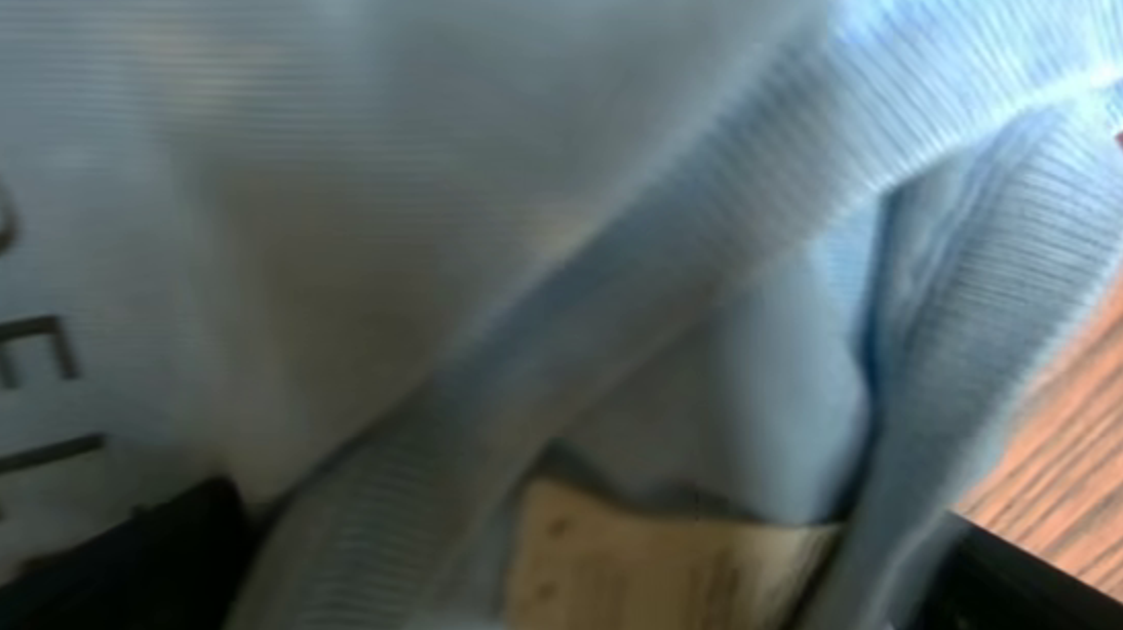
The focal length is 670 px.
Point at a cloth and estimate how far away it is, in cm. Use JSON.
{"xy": [653, 189], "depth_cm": 8.3}
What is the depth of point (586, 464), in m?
0.089
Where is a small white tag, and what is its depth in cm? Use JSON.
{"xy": [631, 581], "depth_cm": 8.9}
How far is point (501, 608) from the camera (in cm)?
8.8
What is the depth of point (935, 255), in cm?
8.9
